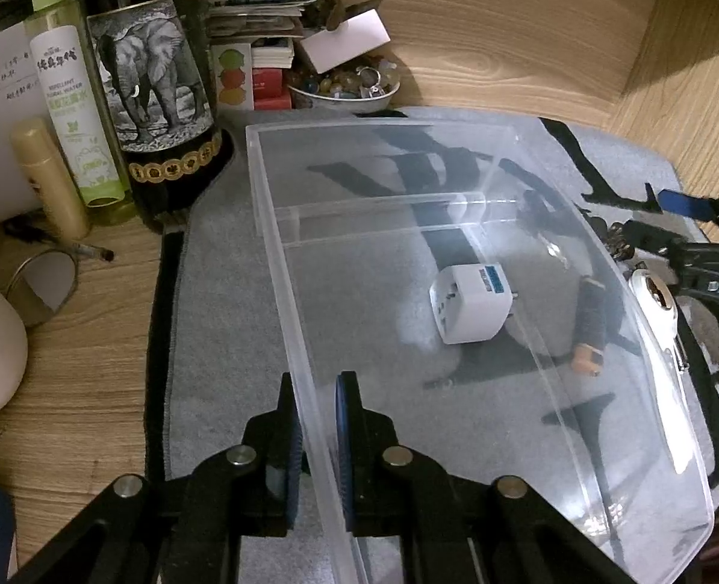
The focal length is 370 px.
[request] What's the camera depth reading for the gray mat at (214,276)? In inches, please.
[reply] 7.9 inches
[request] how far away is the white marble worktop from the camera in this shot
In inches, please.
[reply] White marble worktop not found
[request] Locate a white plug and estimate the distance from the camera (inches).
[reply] (470,300), 6.6 inches
